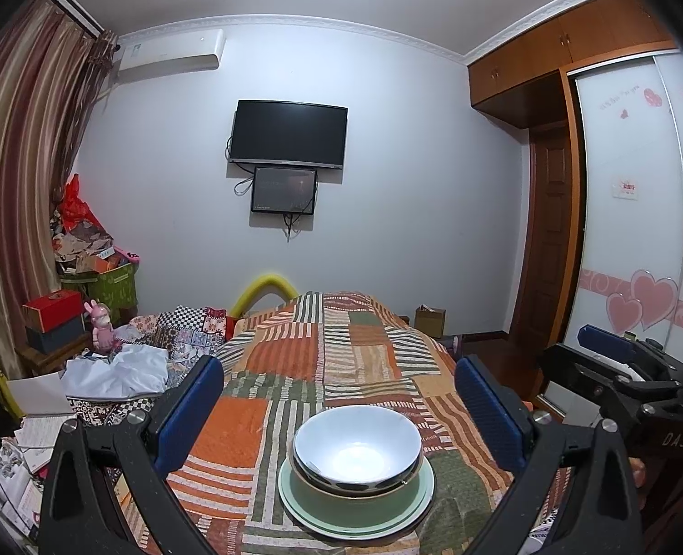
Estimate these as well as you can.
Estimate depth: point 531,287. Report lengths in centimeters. 203 centimeters
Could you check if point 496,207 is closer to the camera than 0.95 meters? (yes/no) no
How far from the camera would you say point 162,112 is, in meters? 1.41 meters
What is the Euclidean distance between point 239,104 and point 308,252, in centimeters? 111 centimeters
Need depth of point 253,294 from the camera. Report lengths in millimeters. 1787 millimeters
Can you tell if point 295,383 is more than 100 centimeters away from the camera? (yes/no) no
